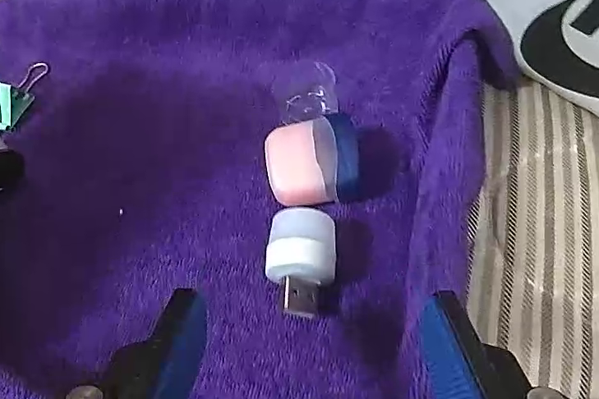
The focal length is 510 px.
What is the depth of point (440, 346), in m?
0.10
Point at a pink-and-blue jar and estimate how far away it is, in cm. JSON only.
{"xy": [313, 161], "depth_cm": 18.5}
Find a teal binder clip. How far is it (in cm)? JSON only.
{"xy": [1, 99], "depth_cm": 24.3}
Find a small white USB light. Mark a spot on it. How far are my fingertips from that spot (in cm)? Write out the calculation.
Where the fingertips would meet: at (319, 312), depth ≈ 12.9 cm
Small white USB light: at (301, 247), depth ≈ 16.0 cm
Forward = object depth - fingertip depth = 16.0 - 12.9 = 3.1 cm
Right of the fingertips ≈ -0.6 cm
Down from the fingertips ≈ -1.3 cm
Total distance = sqrt(forward^2 + right^2 + down^2) = sqrt(3.1^2 + (-0.6)^2 + (-1.3)^2) = 3.4 cm
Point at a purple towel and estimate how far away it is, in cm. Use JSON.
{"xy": [157, 75], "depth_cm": 25.3}
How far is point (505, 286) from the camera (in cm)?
17.1
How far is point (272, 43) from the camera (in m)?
0.24
